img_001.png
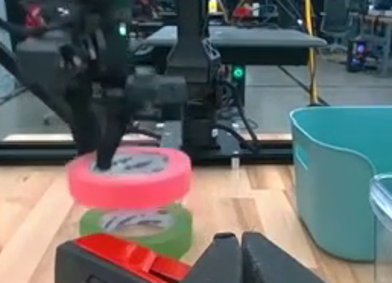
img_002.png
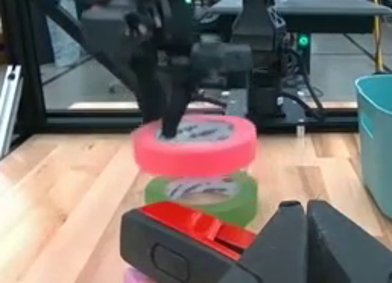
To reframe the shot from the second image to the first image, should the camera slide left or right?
right
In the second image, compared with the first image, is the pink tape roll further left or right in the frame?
right
